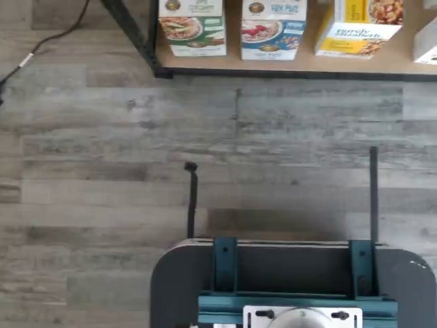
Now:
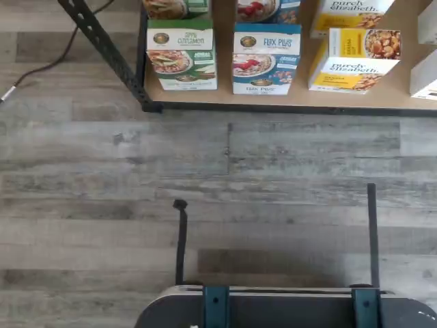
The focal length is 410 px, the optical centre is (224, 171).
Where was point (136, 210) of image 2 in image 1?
[150, 172]
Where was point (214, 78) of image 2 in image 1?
[224, 44]
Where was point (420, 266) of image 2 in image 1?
[418, 225]
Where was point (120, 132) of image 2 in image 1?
[133, 97]
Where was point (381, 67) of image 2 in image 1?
[384, 33]
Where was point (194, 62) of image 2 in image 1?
[205, 28]
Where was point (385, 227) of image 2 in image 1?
[385, 188]
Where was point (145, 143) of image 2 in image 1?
[157, 108]
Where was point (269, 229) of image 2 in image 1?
[275, 190]
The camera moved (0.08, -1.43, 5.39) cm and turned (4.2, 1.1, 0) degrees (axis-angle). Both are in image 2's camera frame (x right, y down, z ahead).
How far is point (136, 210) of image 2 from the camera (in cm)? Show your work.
Match in image 1: (150, 172)
Lens distortion: small
Corrected for the turn = (150, 172) rotated by (-4.2, -1.1, 0) degrees = (142, 202)
Parallax in y = 202 - 210 = -8 px, too small to triangulate
Depth ~ 101.6 cm
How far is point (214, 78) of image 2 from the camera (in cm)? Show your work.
Match in image 1: (224, 44)
Lens distortion: small
Corrected for the turn = (224, 44) rotated by (-4.2, -1.1, 0) degrees = (216, 76)
Parallax in x = 216 - 214 = 2 px, too small to triangulate
Depth ~ 89.0 cm
